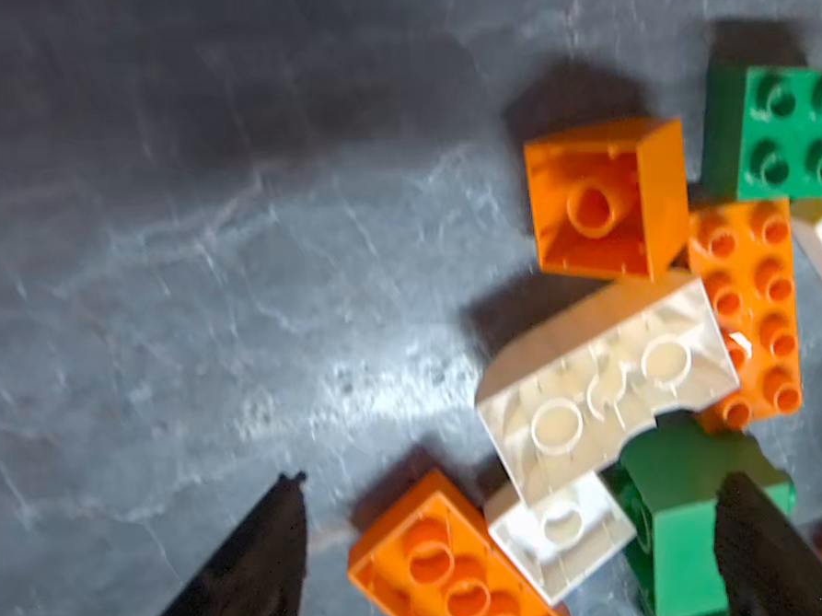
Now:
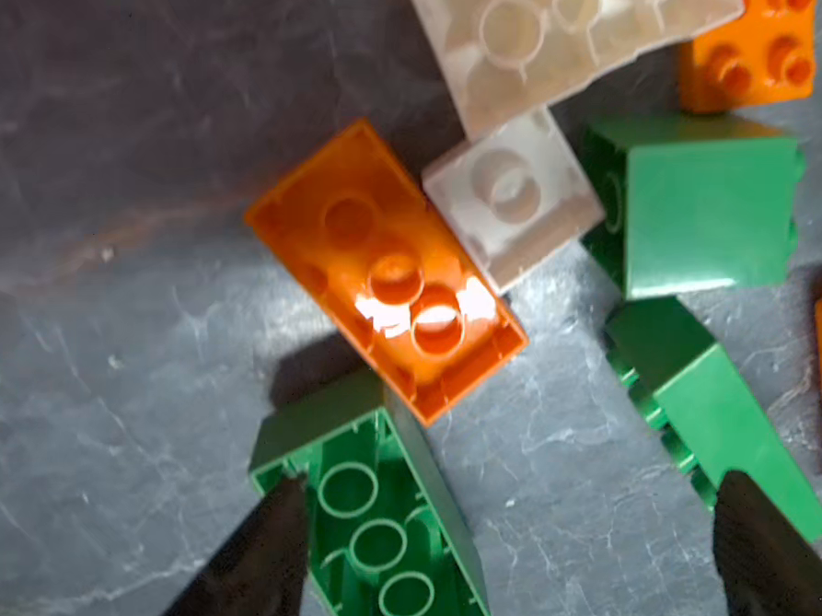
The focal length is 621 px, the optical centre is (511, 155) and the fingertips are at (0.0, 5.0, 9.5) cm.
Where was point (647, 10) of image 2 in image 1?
[663, 391]
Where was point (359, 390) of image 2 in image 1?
out of view
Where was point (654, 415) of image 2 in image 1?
out of view
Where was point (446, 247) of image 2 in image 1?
[507, 573]
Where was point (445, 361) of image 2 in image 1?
out of view
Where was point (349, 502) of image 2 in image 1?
out of view
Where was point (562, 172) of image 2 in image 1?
[600, 507]
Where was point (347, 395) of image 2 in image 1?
out of view
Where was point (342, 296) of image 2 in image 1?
out of view
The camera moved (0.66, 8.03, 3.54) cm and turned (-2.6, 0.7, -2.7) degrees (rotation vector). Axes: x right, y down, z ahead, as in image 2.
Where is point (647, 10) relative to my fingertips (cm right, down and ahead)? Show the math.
In image 1: (663, 391)
Lens distortion: small
With the camera's turn undone = (663, 391) rotated by (2.6, -0.7, 2.7) degrees = (642, 365)
Disparity in y = 365 - 10 = 355 px
Pixels from centre = 365 - 155 = 210 px
Depth = (focal length · move down - pixels from centre · move ahead) / disparity = (621 · 8.03 - 210 · 3.54) / 355 = (4986.63 - 743.4) / 355 = 4243.23 / 355 = 12.0 cm
Right of the camera ≈ 2.6 cm
Down from the camera ≈ -2.6 cm
From the fingertips = (right, down, depth) - fingertips = (2.6, -2.6, 12.0) - (0.0, 5.0, 9.5) = (2.6, -7.6, 2.5) cm
Between the fingers? no
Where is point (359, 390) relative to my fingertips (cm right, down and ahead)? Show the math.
In image 1: out of view, so can't triangulate
Estimated depth ≈ 14.7 cm
Right of the camera ≈ -3.6 cm
Down from the camera ≈ 5.2 cm
From the fingertips = (right, down, depth) - fingertips = (-3.6, 5.2, 14.7) - (0.0, 5.0, 9.5) = (-3.6, 0.2, 5.2) cm
Between the fingers? no
